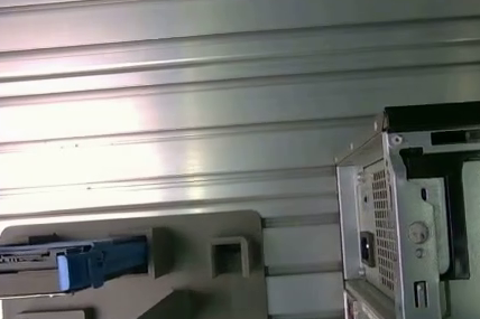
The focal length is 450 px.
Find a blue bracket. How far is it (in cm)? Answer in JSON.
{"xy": [84, 269], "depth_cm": 21.6}
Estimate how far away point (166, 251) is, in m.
0.353
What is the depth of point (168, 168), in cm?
37.3
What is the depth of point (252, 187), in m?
0.371
